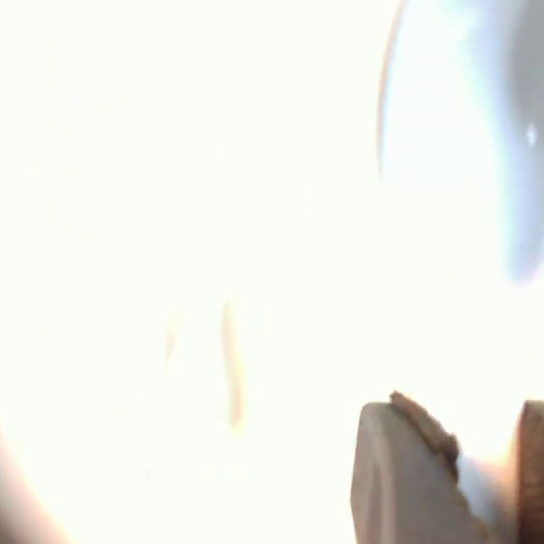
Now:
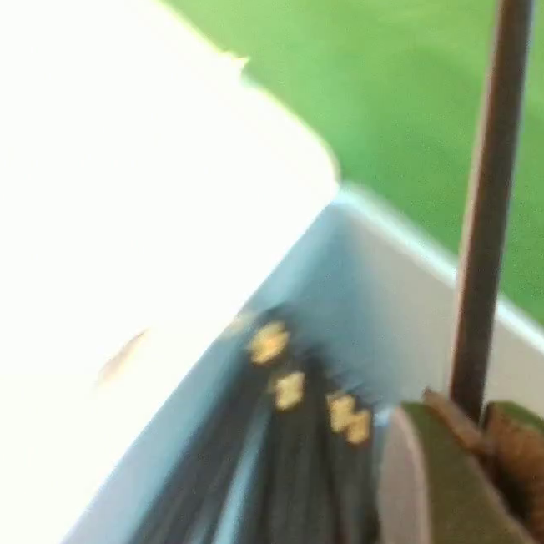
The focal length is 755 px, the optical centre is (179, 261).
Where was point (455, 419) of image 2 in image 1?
on the gripper
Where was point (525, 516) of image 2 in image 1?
on the gripper
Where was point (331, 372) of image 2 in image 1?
out of view
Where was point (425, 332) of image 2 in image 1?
out of view
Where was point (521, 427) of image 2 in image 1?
on the gripper
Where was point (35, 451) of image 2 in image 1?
out of view
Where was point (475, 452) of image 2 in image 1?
on the gripper
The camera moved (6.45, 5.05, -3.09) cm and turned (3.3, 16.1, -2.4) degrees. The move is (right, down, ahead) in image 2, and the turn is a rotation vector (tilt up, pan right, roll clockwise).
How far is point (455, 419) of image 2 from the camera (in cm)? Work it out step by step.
In image 1: it moves with the camera, so can't triangulate
Depth by eye ≈ 10.4 cm
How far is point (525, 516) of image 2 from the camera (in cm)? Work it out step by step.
In image 1: it moves with the camera, so can't triangulate
Depth by eye ≈ 9.3 cm
